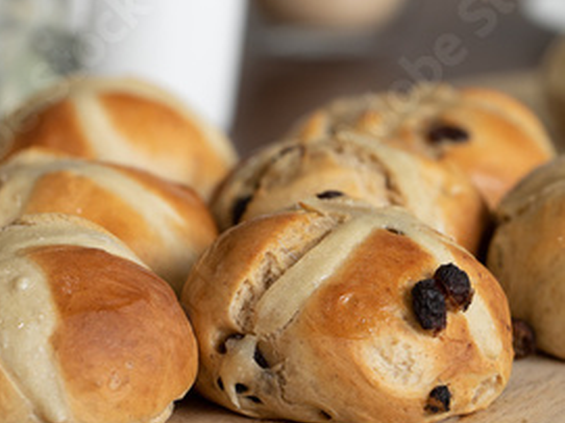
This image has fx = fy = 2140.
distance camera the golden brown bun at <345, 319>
That's 54.8 centimeters.
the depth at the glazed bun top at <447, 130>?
Close to 64.7 centimeters.
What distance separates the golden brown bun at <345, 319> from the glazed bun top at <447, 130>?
~11.3 centimeters
